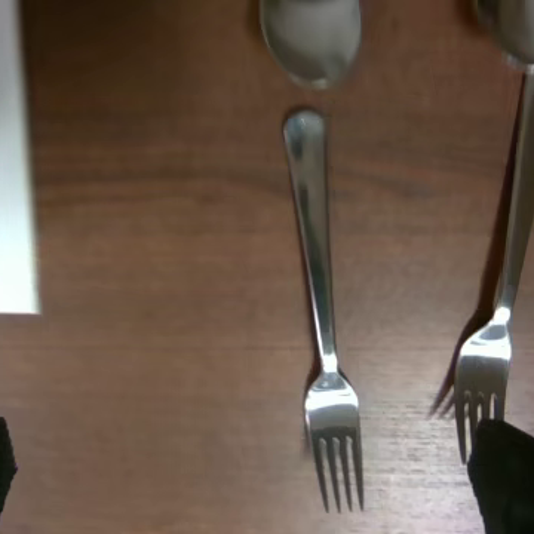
In the approach direction, what's the distance between the fingertips and the metal spoon at column 310, row 28? 0.158 m
What's the distance from my viewpoint to the fork at column 482, row 370? 0.236 m
does the gripper need to shift right to line up with the fork at column 482, row 370
Write 1 for yes and 0 for no. 1
How far apart sideways are the gripper tips and the metal spoon at column 310, row 28, and in what direction? Right 0.031 m
